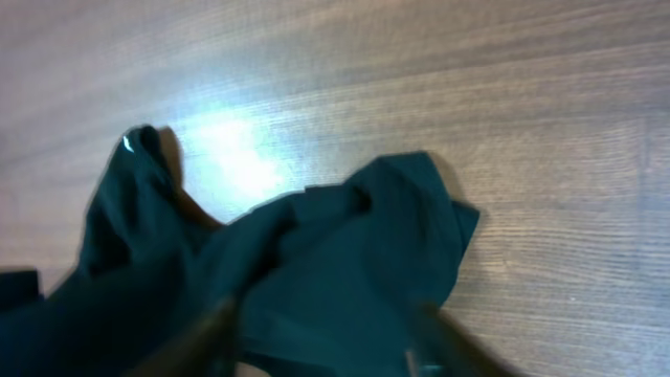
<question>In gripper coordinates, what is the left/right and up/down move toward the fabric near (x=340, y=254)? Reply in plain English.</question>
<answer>Go 0.6 cm right and 7.5 cm down.</answer>
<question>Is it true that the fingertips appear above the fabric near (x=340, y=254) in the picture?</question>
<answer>No.</answer>
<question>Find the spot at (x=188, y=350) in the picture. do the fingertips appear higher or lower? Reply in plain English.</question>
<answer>In the picture, the fingertips appear higher than the spot at (x=188, y=350).</answer>
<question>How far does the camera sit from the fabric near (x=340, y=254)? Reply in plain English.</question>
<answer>The fabric near (x=340, y=254) sits about 24.6 cm away.</answer>
